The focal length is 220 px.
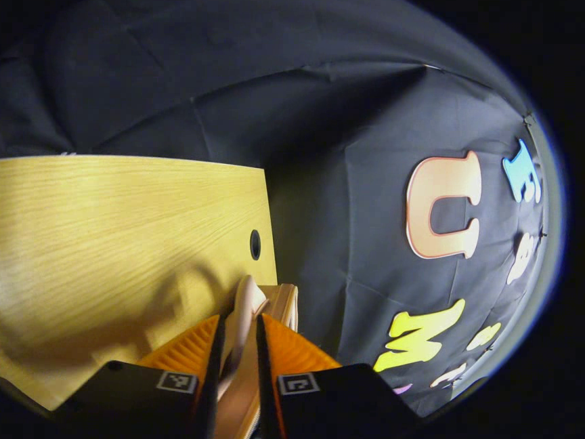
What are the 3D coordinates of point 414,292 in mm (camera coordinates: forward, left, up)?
(454, -321, -200)

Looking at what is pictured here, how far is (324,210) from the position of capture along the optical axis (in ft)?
1.381

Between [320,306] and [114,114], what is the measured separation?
0.678 metres

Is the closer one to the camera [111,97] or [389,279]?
[111,97]

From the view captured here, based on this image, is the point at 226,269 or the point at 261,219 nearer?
the point at 226,269

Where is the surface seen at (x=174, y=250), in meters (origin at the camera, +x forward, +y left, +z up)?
(0.139, 0.086, -0.026)

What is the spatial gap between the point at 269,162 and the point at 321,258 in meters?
0.249

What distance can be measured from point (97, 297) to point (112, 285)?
0.044 ft

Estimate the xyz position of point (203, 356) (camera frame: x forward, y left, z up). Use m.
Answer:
(0.075, 0.038, -0.074)

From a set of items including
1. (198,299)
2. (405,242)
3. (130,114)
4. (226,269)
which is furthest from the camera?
(405,242)

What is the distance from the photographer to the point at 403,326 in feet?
1.585

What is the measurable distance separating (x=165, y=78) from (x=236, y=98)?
0.470ft

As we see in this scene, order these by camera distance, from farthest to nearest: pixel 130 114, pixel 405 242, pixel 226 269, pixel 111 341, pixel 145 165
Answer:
pixel 405 242 > pixel 130 114 > pixel 226 269 > pixel 145 165 > pixel 111 341

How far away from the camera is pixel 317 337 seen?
52.1 cm

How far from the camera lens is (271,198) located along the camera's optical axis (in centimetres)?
43.2

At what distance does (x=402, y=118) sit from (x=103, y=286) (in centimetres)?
49.4

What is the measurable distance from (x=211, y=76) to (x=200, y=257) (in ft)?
1.080

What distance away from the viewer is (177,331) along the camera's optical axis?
0.410 ft

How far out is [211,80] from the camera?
0.897 ft

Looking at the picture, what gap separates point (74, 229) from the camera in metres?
0.062

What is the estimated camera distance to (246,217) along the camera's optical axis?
0.985 feet

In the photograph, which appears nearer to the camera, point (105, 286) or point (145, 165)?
point (105, 286)

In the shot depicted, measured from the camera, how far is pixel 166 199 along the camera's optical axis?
13.5 centimetres
